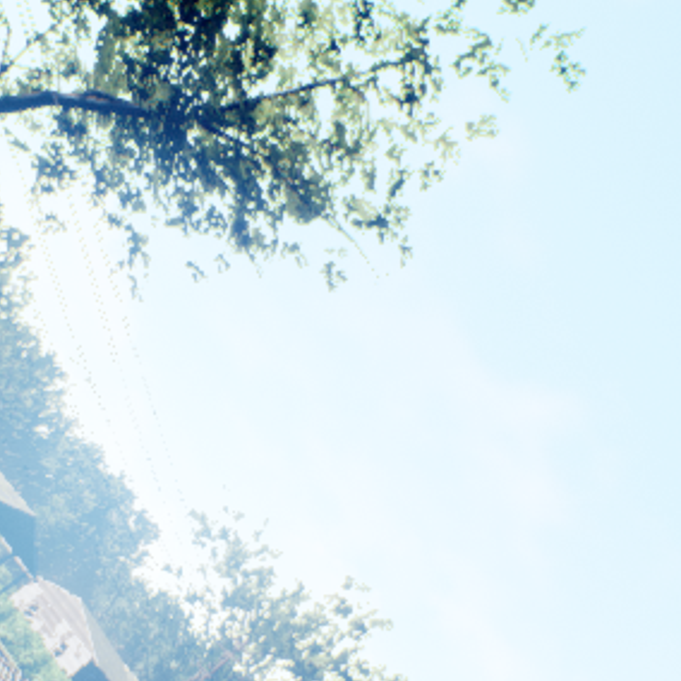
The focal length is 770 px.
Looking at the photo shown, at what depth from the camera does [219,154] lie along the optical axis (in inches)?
957

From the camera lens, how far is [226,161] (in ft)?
74.3

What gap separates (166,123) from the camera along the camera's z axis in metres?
21.5

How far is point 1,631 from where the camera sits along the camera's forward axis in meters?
48.1

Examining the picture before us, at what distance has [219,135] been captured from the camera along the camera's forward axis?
23437 millimetres

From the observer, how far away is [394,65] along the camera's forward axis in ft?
63.7
